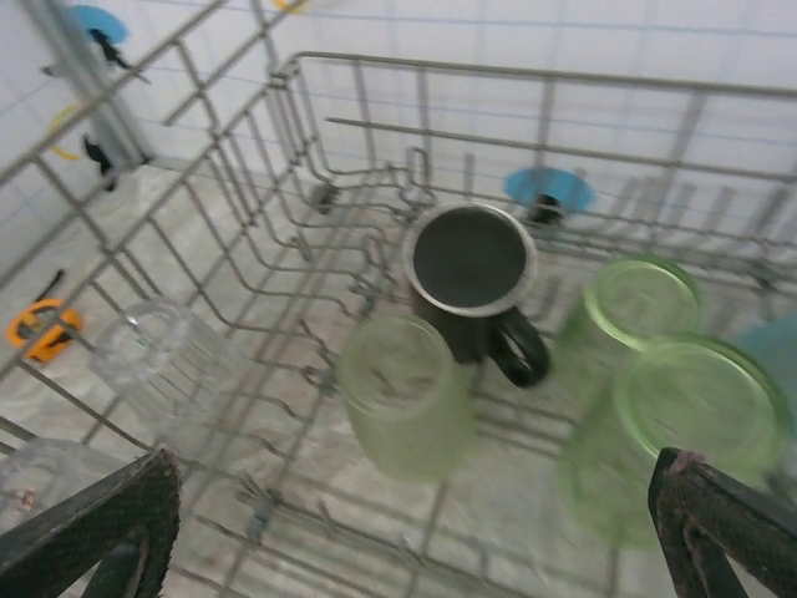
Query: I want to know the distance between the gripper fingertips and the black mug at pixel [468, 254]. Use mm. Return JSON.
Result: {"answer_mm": 222}
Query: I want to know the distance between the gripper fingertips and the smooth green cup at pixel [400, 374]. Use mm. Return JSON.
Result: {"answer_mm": 149}
